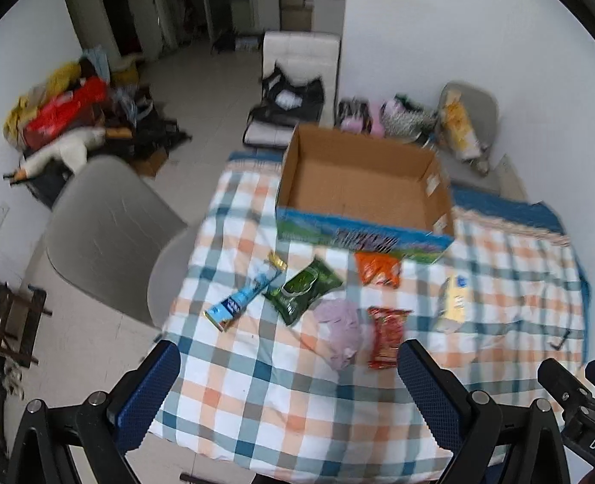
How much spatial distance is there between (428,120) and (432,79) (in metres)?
0.253

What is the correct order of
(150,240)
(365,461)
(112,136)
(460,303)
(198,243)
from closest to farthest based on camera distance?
(365,461) < (460,303) < (198,243) < (150,240) < (112,136)

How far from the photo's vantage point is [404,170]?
0.610 meters

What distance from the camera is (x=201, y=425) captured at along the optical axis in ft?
1.107

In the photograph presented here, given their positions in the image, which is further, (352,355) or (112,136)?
(112,136)

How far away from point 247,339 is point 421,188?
0.539 m

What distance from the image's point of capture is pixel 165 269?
32.63 inches

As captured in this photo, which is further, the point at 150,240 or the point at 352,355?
the point at 150,240

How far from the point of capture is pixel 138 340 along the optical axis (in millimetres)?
1079

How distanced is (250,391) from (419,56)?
60.17 inches

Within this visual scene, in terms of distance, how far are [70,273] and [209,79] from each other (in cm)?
281.2

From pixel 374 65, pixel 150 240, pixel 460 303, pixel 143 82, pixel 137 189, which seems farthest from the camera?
pixel 143 82

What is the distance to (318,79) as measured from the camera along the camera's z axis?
1.195 m

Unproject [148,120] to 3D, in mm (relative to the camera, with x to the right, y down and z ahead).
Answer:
(-1132, -972, 1651)

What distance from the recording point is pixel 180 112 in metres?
2.092

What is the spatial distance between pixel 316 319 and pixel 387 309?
0.131 meters

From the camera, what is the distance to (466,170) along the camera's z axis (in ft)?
3.695

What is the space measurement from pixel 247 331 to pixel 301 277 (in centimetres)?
13.2

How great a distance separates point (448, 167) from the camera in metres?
1.132

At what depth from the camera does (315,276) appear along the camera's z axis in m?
0.438

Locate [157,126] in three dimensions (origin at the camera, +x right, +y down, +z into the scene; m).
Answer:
(-1.004, -0.862, 1.590)

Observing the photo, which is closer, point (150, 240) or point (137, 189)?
point (137, 189)

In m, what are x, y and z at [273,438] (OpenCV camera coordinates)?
(-0.036, 0.308, 0.329)
